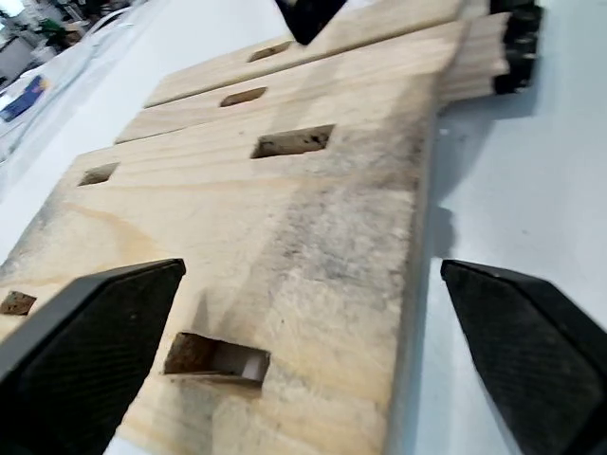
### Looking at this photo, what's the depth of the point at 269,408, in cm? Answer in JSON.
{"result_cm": 7.2}

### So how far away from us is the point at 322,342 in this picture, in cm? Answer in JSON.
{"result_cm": 7.6}

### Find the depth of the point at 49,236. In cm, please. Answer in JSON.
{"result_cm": 15.1}

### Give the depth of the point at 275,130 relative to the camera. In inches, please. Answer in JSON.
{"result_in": 5.1}

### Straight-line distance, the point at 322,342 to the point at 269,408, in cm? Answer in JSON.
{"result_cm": 2.1}

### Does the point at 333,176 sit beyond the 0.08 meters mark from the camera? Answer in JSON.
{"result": true}

